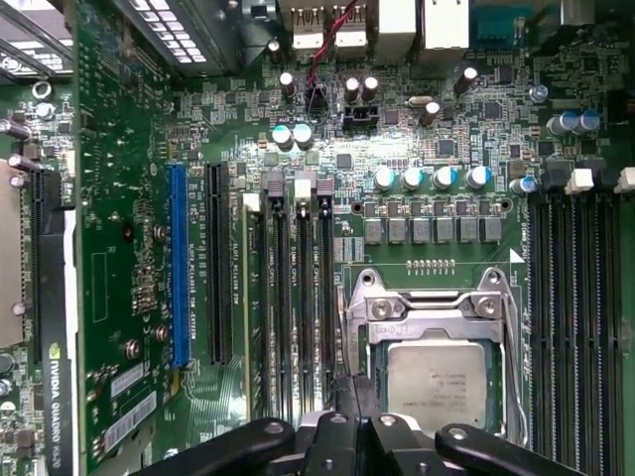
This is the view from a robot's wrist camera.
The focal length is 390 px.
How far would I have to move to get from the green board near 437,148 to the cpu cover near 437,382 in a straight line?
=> 10.3cm
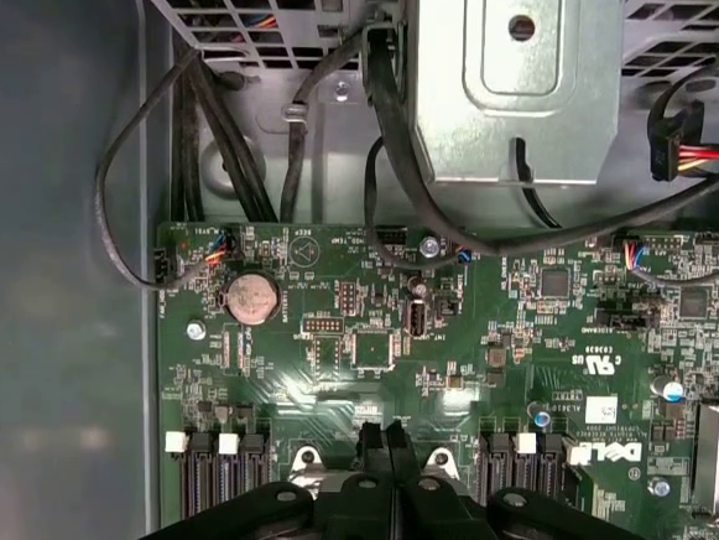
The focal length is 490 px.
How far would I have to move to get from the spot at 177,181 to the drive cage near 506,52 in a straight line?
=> 14.6cm
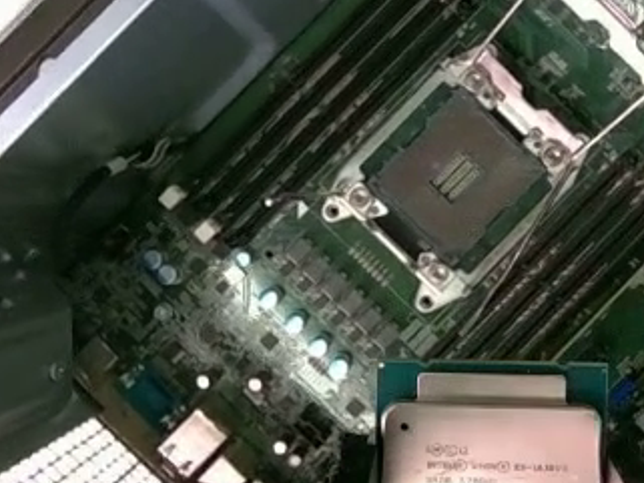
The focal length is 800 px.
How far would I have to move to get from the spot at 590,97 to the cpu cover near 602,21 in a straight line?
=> 5.7cm
